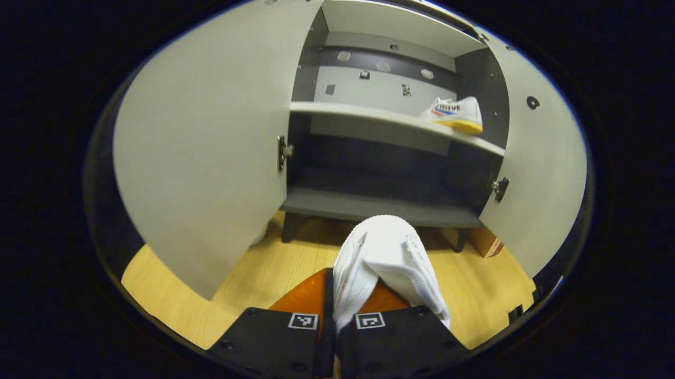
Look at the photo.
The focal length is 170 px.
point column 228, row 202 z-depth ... 14.5 cm
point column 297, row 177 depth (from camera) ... 42.0 cm
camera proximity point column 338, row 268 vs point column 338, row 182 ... point column 338, row 268
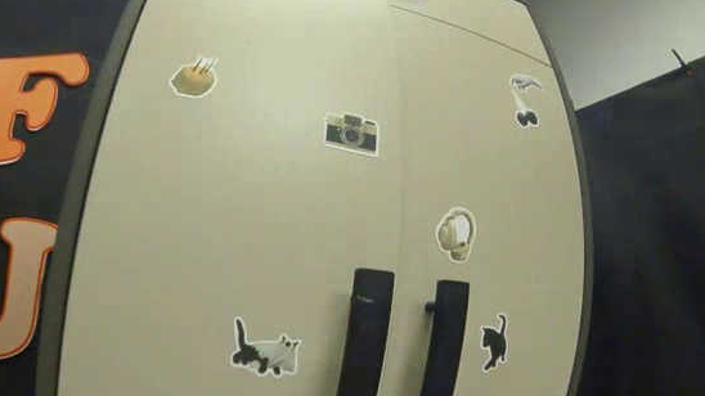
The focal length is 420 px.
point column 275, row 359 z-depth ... 26.9 cm
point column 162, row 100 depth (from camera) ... 30.2 cm
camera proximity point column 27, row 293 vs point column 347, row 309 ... point column 347, row 309
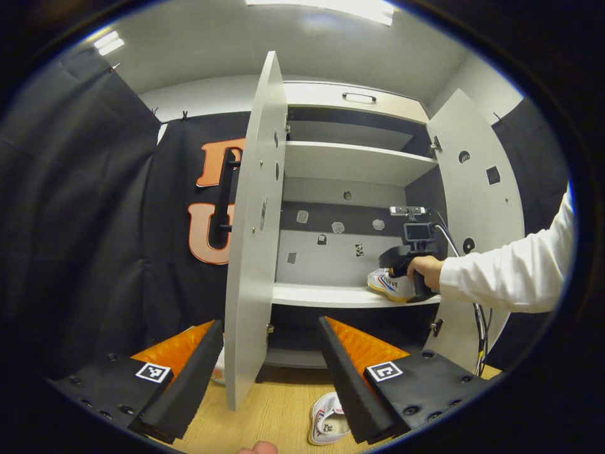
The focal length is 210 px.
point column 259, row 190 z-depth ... 25.6 cm
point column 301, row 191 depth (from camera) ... 75.7 cm
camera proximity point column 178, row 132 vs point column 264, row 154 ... point column 264, row 154
